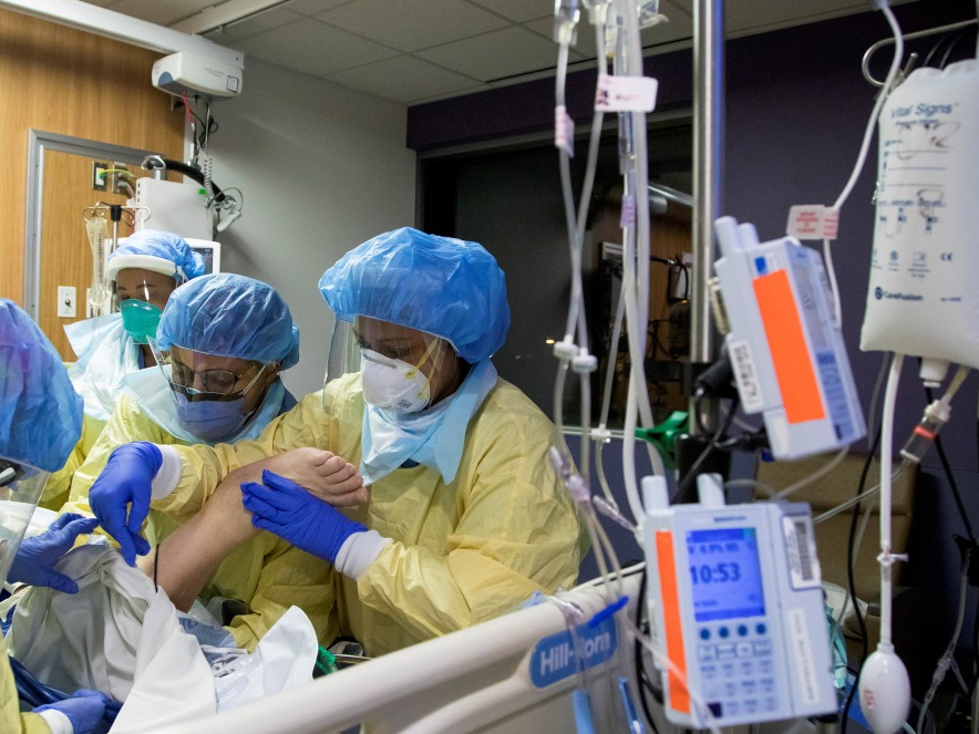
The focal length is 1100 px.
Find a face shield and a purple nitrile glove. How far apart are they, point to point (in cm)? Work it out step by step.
Face shield: at (2, 520), depth ≈ 128.9 cm
Purple nitrile glove: at (297, 516), depth ≈ 149.0 cm
Offset across the image ≈ 33.0 cm
Depth offset = 149.0 - 128.9 = 20.1 cm
Straight-line distance = sqrt(offset across the image^2 + depth offset^2) = sqrt(33.0^2 + 20.1^2) = 38.6 cm
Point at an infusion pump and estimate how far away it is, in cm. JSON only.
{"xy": [735, 609], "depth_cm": 82.1}
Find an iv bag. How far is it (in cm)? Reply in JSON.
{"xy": [946, 214], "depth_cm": 90.5}
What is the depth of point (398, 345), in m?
1.585
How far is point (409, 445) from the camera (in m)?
1.541
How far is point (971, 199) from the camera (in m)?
0.900
